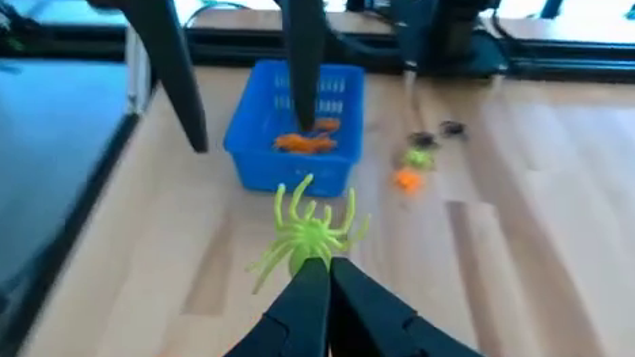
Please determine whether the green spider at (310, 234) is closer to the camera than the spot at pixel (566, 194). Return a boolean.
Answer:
true
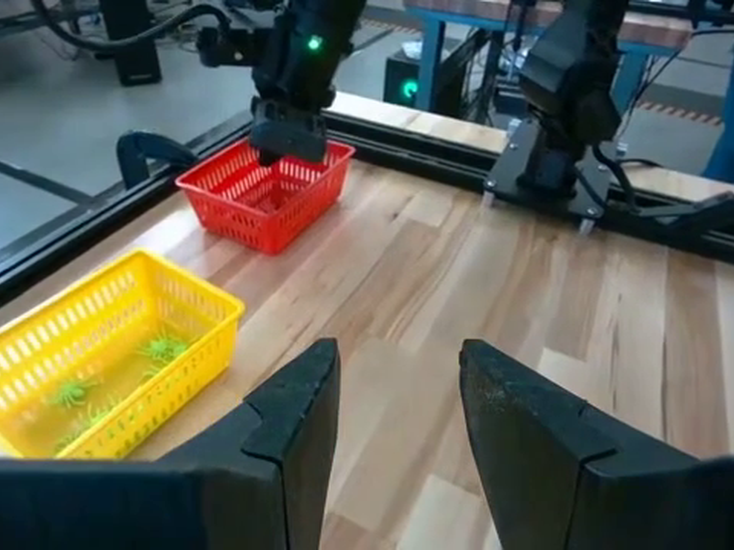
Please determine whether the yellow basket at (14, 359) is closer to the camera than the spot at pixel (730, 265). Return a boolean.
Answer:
true
